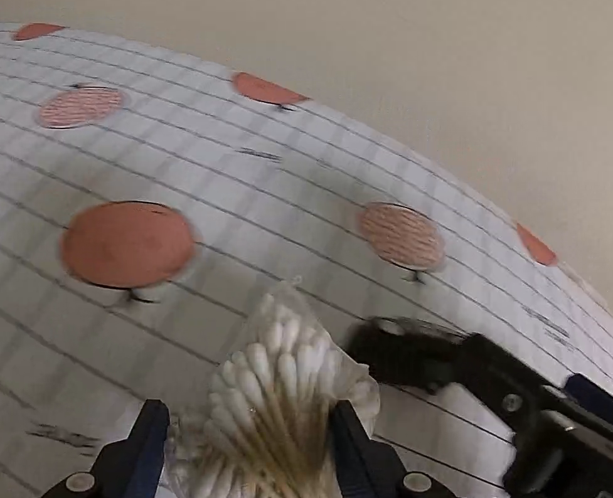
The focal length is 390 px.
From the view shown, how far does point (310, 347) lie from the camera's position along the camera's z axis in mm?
116

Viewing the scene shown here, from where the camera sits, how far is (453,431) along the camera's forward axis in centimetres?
18.4

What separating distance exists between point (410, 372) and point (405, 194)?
0.521ft

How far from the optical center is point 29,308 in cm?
14.6

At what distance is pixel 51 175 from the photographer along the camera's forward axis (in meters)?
0.198

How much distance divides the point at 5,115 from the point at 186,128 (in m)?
0.150

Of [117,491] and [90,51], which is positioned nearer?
[117,491]

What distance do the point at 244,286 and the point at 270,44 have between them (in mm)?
261

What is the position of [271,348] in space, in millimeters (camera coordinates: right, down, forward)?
(-11, 30, 115)

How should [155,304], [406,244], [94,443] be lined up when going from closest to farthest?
[94,443] < [155,304] < [406,244]

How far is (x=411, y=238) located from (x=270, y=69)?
0.682 feet

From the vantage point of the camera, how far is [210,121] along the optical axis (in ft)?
0.908

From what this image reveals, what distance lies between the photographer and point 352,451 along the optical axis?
8.7 centimetres

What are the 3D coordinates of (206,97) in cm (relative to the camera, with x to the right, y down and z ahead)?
(-7.8, -12.9, 29.7)

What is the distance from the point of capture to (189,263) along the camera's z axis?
0.192 metres

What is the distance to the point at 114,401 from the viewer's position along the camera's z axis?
136 millimetres

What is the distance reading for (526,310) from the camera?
0.272m

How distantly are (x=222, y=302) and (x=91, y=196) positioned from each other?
0.103m

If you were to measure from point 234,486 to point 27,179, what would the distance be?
213mm

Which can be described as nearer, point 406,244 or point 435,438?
point 435,438

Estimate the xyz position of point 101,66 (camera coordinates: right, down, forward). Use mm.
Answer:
(-178, -178, 292)

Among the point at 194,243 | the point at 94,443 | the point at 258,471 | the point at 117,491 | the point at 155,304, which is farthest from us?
the point at 194,243
